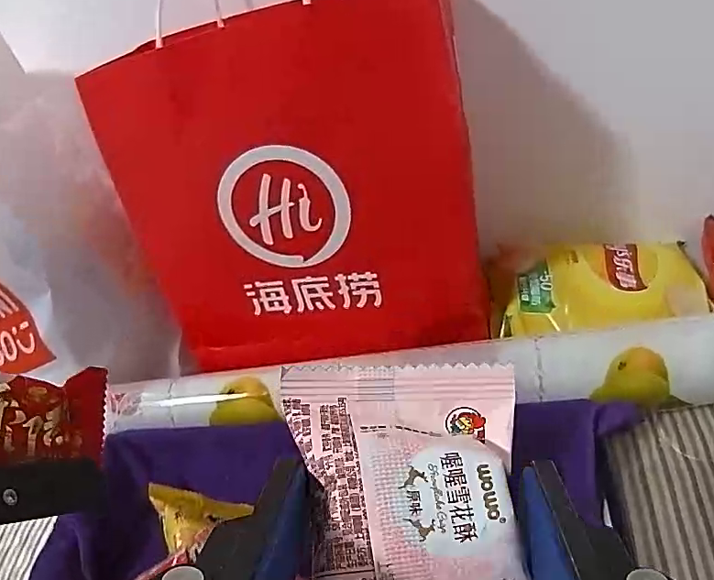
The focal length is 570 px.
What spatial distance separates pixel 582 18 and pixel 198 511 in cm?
41.0

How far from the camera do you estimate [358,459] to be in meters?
0.116

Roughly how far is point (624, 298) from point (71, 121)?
43.8 centimetres

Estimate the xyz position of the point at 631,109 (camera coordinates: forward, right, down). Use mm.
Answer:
(382, 207, -143)

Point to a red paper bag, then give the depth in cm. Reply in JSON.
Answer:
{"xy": [295, 183], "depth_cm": 33.0}

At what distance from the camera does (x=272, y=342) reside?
408 millimetres

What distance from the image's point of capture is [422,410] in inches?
4.89

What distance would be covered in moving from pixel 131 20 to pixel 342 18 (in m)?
0.216

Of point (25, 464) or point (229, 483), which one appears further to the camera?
point (229, 483)

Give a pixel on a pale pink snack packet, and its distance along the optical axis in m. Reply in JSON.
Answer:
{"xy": [414, 531], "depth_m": 0.106}

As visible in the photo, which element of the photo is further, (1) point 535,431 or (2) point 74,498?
(1) point 535,431

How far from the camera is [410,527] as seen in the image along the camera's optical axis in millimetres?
107

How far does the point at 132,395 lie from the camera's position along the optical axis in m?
0.380

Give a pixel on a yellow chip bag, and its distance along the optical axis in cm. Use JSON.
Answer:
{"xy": [598, 284], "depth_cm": 38.2}

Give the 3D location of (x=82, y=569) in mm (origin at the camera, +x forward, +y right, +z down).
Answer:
(294, -178, 170)

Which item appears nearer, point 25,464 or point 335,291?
point 25,464

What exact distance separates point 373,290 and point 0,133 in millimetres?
288

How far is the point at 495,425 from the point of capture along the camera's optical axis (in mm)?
122

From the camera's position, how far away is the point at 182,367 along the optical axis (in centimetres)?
45.9

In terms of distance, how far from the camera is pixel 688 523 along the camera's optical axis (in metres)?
0.261
